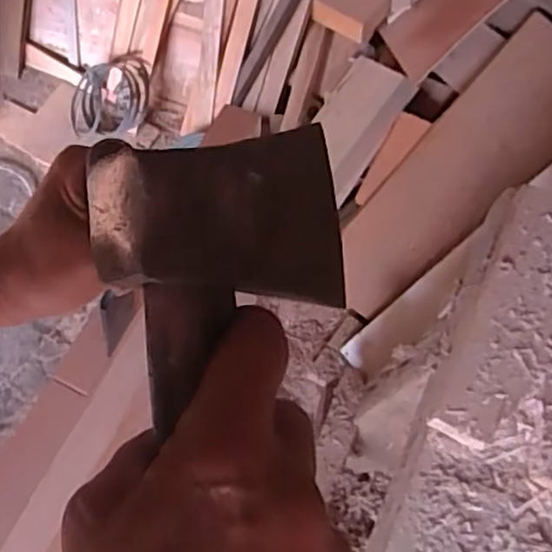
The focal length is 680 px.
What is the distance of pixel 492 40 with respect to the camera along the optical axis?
4.166 feet

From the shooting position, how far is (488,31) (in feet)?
4.138

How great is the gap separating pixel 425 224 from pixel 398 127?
18.2 centimetres

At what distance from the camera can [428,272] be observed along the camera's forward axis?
49.07 inches

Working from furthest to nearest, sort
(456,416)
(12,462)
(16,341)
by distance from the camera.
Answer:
(16,341)
(456,416)
(12,462)

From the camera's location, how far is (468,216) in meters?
1.257

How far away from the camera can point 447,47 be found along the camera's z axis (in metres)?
1.212

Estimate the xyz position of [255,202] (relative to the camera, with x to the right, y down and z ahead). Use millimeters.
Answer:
(-9, -28, 260)

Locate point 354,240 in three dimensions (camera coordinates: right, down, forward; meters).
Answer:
(0.141, -0.070, 1.327)

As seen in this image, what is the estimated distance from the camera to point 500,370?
2.141 ft

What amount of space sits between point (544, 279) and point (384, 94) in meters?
0.671

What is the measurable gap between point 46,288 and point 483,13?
1.057 m

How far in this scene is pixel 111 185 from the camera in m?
0.224

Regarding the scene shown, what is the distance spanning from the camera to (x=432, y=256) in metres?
1.275

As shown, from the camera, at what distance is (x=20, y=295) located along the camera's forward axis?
1.079ft

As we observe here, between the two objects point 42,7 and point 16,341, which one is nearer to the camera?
point 16,341

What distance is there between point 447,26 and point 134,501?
1172 mm

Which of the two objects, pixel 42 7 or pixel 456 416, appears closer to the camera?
pixel 456 416

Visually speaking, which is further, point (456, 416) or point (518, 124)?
point (518, 124)

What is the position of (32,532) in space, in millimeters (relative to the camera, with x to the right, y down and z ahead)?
(-173, 181, 475)

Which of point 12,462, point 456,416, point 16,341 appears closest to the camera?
point 12,462

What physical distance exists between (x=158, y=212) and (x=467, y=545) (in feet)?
1.624
